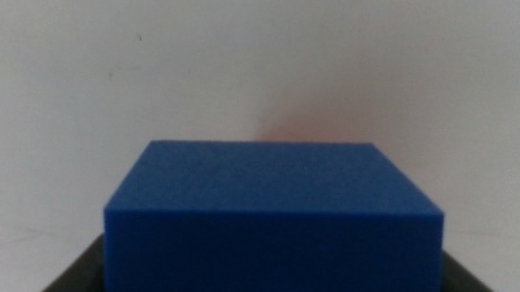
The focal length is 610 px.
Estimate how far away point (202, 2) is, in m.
0.244
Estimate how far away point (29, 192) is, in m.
0.250
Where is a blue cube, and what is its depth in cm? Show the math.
Location: (269, 242)
Edges: (105, 252), (441, 252)
Size in pixels = 441 - 105 = 336 px
Real size ≈ 5.6 cm
Depth = focal length * real size / size in pixels = 610 * 5.6 / 336 = 10.2 cm
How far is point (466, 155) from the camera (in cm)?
24.4
